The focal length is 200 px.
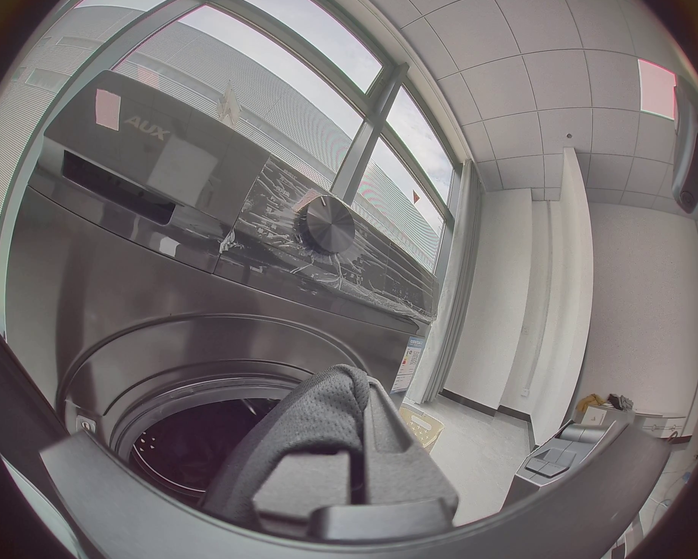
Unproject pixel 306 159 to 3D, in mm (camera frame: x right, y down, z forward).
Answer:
(-239, -675, 987)

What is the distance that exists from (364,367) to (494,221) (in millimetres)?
2859

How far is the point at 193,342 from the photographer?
0.137 m

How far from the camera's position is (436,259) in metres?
2.046

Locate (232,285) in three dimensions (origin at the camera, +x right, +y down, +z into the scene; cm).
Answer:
(-9.6, 0.5, 14.9)

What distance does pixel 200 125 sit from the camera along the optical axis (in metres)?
0.111

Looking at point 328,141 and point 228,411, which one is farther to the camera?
point 328,141

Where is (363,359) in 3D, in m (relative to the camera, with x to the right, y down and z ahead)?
(0.019, 0.111, 0.261)

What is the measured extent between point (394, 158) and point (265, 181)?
1.603 m

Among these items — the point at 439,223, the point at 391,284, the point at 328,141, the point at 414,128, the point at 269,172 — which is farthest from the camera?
the point at 439,223

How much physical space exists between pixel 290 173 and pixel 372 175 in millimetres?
1282

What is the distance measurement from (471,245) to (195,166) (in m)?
2.523

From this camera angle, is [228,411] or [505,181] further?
[505,181]

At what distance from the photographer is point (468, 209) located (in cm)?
196.7

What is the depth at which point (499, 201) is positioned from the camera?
2200 millimetres

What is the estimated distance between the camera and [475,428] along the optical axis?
1.312 meters

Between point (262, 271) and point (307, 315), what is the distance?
0.214 ft

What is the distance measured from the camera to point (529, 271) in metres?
1.769

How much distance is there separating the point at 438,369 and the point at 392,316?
1.934m

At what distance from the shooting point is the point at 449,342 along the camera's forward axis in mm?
1898

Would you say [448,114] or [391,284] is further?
[448,114]

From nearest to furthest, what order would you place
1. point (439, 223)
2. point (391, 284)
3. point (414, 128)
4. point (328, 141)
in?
1. point (391, 284)
2. point (328, 141)
3. point (414, 128)
4. point (439, 223)

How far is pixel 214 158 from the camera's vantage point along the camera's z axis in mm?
123
